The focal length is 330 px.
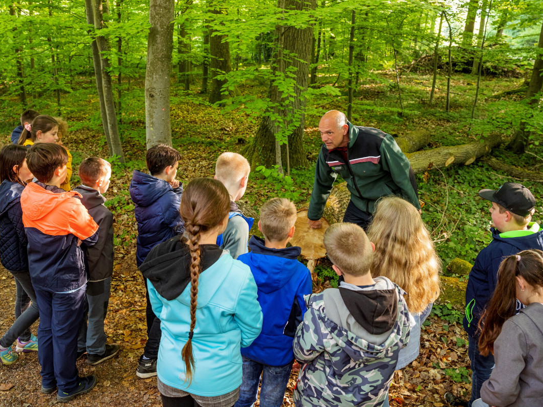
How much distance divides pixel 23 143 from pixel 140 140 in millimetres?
4802

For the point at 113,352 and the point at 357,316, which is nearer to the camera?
the point at 357,316

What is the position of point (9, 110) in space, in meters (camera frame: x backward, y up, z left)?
(-10.73, 3.06, 8.61)

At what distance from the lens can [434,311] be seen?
410 centimetres

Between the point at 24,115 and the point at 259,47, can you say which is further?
the point at 259,47

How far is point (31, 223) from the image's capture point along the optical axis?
2.59 metres

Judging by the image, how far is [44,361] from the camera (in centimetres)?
287

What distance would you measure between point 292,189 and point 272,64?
2232 millimetres

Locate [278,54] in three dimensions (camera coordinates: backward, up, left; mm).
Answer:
(-5286, 2404, -114)

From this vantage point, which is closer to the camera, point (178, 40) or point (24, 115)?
point (24, 115)

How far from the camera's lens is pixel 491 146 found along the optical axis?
29.0ft

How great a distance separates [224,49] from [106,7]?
4315 millimetres

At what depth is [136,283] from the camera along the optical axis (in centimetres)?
465

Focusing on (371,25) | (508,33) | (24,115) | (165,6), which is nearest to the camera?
(24,115)

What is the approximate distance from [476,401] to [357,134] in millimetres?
2597

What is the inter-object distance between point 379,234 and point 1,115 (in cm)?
1408

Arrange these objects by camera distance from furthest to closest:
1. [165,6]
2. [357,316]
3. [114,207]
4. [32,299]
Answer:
[114,207] > [165,6] > [32,299] > [357,316]

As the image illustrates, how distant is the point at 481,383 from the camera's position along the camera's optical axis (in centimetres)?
266

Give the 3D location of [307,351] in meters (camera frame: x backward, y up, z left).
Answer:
(-1.91, -0.87, -0.21)

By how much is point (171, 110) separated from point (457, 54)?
9.40 meters

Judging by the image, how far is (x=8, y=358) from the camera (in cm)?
327

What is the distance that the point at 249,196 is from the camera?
20.1ft

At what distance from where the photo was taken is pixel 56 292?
2.70 metres
